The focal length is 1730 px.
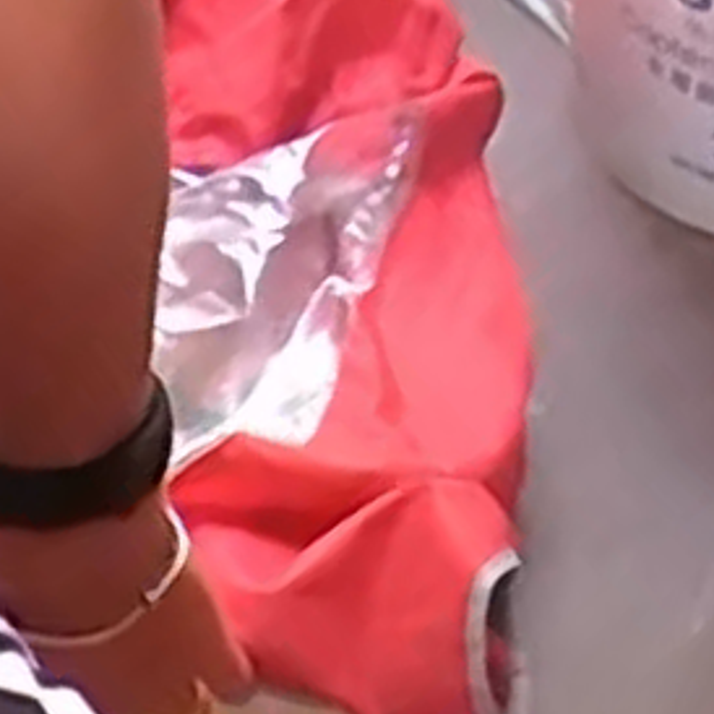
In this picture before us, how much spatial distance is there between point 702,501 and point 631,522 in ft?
0.130

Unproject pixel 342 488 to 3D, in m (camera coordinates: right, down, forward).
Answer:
(-0.005, 0.047, 0.623)

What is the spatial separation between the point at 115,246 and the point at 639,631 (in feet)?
1.372

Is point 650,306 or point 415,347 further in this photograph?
point 650,306

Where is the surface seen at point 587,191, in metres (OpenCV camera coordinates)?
(0.128, -0.092, 0.954)

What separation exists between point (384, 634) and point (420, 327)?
0.201 m

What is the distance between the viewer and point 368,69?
2.816 feet

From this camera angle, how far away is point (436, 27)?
2.895 ft

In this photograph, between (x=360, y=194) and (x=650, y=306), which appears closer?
(x=360, y=194)

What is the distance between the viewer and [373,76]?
856 millimetres

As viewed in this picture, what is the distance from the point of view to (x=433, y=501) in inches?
24.26

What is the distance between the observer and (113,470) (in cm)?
47.7

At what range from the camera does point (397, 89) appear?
0.857 m

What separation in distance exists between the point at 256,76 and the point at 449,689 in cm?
33.6

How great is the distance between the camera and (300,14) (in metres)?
0.820

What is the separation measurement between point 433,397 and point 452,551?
0.142m

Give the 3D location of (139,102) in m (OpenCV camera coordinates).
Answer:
(-0.050, -0.058, 0.395)

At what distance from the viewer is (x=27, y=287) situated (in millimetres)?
418

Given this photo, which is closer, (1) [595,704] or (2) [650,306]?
(1) [595,704]

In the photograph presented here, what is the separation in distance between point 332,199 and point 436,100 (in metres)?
0.095

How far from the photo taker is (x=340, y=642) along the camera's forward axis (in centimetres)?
61.2
